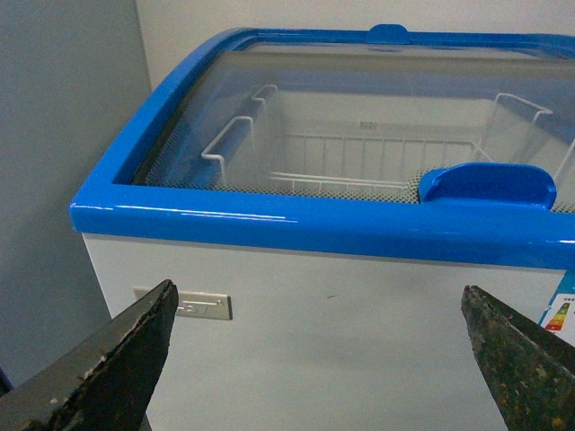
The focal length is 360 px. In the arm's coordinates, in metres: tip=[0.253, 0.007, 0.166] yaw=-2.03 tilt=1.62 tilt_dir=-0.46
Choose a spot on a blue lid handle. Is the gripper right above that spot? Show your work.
Blue lid handle: pixel (484, 184)
Going straight down, the gripper lands at: (311, 382)
Gap right in the picture ≈ 0.116 m
Gap up in the picture ≈ 0.130 m
Picture right, in the arm's axes = (cos(yaw), sin(yaw)) = (cos(-2.03), sin(-2.03)) = (-0.443, -0.896)
Picture up, in the arm's axes = (-sin(yaw), cos(yaw)) = (0.896, -0.443)
Move = gap right × picture right + gap up × picture up = 0.116 × (-0.443, -0.896) + 0.130 × (0.896, -0.443) = (0.065, -0.162) m
New position = tip + move = (0.253, 0.007) + (0.065, -0.162) = (0.318, -0.155) m
Length of the move = √(0.065² + (-0.162)²) = 0.175 m
Lined up (within 0.02 m)? 0.175 ≥ 0.02, so no
